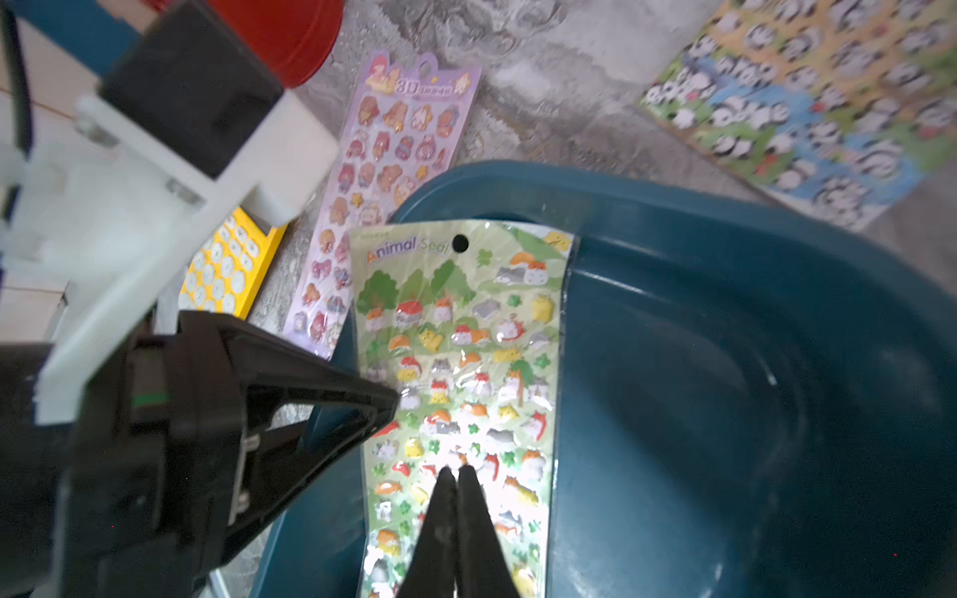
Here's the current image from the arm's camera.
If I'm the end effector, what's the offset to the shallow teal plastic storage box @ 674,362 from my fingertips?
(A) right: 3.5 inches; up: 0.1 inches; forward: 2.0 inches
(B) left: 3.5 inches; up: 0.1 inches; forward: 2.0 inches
(A) right: 3.5 inches; up: 0.1 inches; forward: 2.0 inches
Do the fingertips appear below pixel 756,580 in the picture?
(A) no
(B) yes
(A) no
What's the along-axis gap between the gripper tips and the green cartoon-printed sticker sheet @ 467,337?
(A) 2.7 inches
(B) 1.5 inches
(A) 2.7 inches
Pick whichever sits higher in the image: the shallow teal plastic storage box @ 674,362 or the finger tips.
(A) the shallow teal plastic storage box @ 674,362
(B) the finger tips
(A) the shallow teal plastic storage box @ 674,362
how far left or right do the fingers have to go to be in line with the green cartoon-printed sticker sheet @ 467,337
right: 0.1 inches
